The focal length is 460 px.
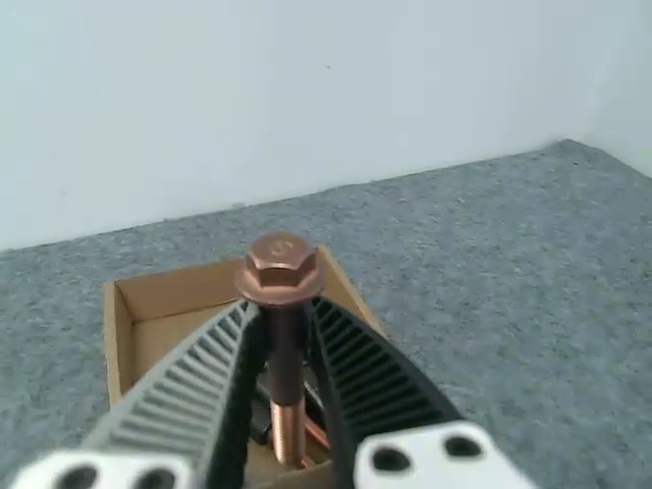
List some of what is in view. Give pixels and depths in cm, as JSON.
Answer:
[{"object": "bolt", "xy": [286, 368], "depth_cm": 12.6}]

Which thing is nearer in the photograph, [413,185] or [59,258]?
[59,258]

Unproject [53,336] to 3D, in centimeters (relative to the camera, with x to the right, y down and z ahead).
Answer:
(-17.9, 5.9, 30.7)

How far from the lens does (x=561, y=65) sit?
51.5 centimetres

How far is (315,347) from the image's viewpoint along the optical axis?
4.39 inches

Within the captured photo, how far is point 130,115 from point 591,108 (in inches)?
21.23

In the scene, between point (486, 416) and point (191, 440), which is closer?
point (191, 440)

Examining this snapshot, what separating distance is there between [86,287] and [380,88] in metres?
0.305

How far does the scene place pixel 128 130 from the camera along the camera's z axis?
361 millimetres

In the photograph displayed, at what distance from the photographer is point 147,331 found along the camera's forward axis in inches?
12.76

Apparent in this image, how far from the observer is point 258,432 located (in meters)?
0.259

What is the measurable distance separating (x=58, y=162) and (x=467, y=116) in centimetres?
39.5

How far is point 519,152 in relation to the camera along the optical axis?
570 mm

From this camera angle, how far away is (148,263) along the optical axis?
367 millimetres

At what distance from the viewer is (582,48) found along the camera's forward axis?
51.2 centimetres

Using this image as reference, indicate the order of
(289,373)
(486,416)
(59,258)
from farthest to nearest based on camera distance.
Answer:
1. (59,258)
2. (486,416)
3. (289,373)

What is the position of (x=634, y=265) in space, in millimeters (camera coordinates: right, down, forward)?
(265, 16, 394)

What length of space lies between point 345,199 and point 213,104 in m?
0.154
